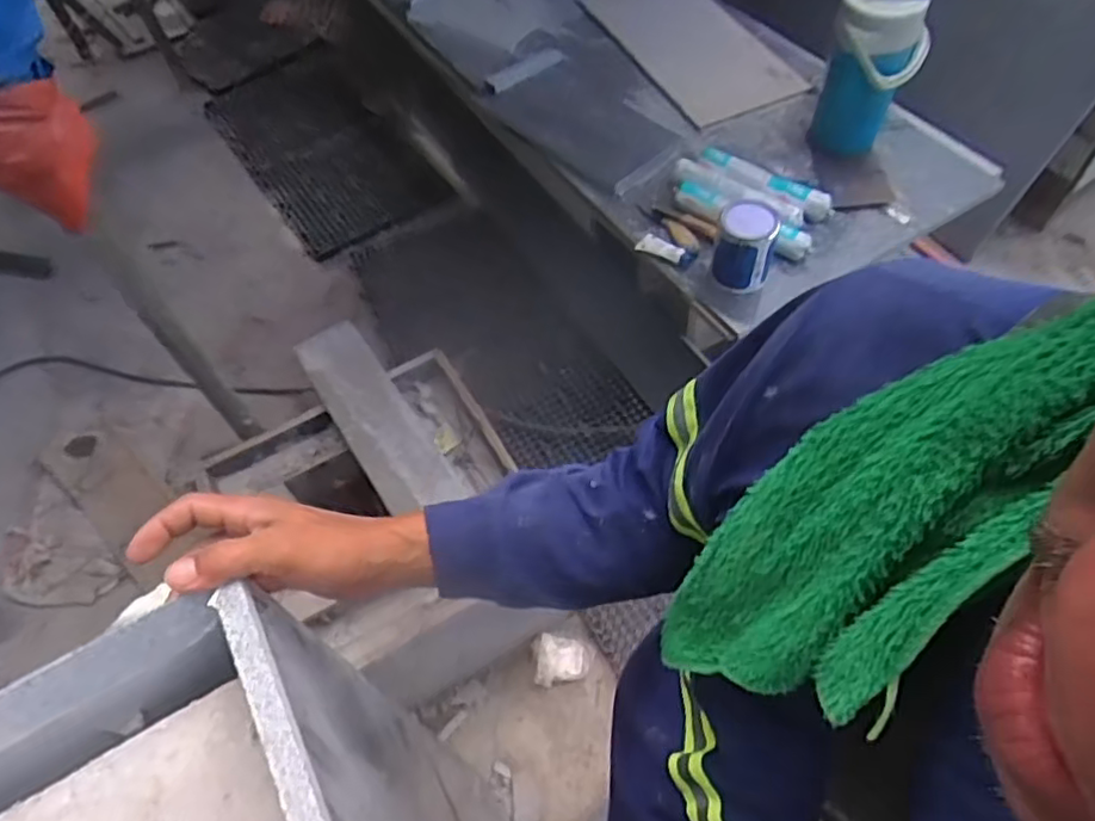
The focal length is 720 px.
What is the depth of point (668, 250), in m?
1.31
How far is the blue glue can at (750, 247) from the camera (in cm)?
122.6
